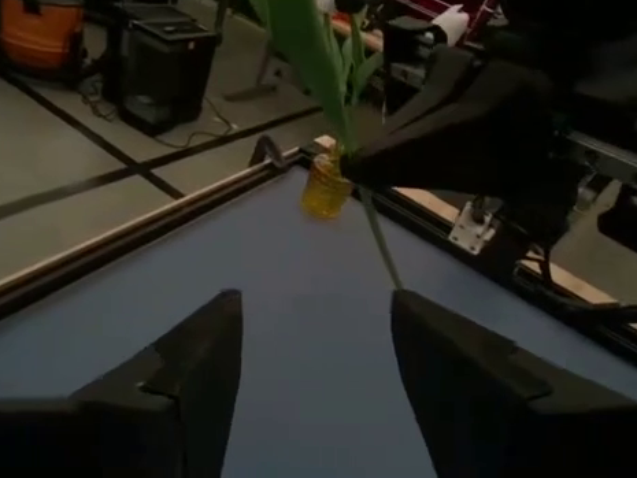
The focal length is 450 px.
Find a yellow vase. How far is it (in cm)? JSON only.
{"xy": [328, 188], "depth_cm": 64.8}
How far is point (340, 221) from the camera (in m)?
0.685
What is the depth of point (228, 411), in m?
0.089
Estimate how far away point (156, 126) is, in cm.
249.0
